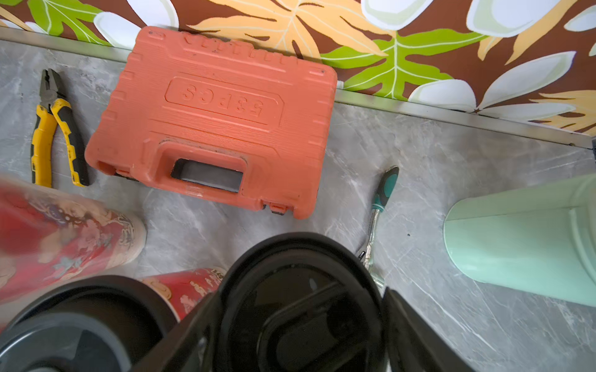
As seen in the photo, from the green straw cup the gripper is off to the left.
In this photo, the way the orange tool case at x=230, y=105 must go, left or right, to reach the green straw cup is right.
Along the image's vertical axis, the green straw cup is displaced from the orange tool case at x=230, y=105 in this direction: down.
